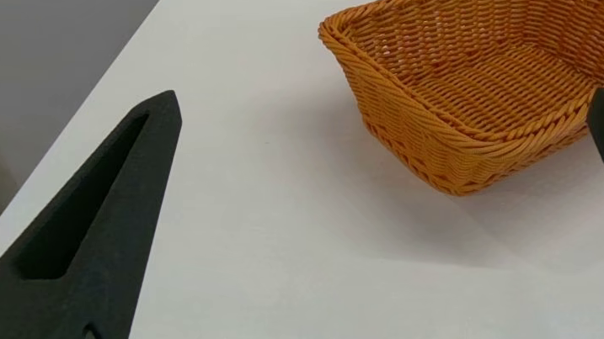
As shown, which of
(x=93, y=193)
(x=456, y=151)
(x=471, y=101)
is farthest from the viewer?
(x=471, y=101)

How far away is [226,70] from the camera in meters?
0.49

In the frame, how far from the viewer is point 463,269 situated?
0.36 meters

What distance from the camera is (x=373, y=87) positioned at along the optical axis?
0.38m

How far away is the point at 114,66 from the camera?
0.50 meters

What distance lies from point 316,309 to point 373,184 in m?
0.12

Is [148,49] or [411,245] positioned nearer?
[411,245]

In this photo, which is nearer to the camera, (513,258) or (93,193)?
(93,193)

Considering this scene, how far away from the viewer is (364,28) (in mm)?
439

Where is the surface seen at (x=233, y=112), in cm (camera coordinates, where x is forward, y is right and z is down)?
(45.2, -5.5, -4.8)

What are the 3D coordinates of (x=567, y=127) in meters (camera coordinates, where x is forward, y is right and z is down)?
(0.343, 0.176, -0.028)

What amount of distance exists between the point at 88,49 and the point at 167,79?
1.018 ft

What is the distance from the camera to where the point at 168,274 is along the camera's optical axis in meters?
0.34

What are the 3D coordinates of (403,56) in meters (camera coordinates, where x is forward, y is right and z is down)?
(0.477, 0.092, -0.102)

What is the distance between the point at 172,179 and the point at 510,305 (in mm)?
247

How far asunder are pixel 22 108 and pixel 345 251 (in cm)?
64.5

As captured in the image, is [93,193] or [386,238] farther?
[386,238]

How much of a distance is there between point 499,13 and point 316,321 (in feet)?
1.21

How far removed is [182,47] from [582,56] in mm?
390

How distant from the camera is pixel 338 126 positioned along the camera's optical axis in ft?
1.49

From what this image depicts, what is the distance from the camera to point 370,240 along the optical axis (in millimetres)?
372

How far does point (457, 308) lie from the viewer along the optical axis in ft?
1.10

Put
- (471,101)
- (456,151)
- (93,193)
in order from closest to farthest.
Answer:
(93,193)
(456,151)
(471,101)
